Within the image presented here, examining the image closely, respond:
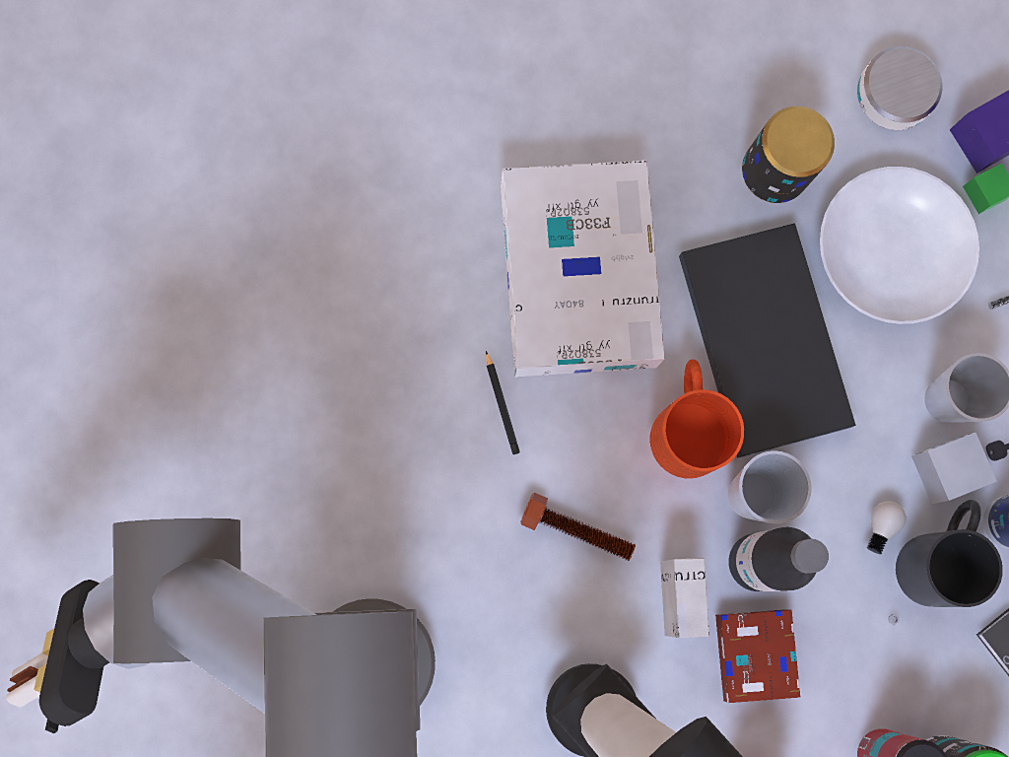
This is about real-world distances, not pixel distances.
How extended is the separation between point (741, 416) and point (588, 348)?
178 mm

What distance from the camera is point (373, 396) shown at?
5.182 feet

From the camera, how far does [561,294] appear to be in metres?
1.543

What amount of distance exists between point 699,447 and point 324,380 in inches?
15.62

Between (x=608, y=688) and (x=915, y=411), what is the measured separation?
0.480 meters

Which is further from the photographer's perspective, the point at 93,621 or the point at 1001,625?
the point at 1001,625

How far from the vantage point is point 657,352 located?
1.539m

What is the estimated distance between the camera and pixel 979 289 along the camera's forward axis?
1.626 meters

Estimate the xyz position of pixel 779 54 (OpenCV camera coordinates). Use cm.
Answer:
(30.1, -35.3, 165.4)

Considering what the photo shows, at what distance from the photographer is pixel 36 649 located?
5.009ft

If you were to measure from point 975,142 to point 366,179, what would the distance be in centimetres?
64.9

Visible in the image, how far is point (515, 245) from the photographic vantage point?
5.080 ft

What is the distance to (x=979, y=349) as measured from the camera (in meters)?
1.617

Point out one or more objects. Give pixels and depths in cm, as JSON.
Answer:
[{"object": "can", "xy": [900, 88], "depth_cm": 161.8}, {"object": "cup", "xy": [970, 390], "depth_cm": 159.6}]

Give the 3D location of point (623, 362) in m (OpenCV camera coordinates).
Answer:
(0.121, -0.017, 1.540)

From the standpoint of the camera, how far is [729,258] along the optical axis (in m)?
1.595
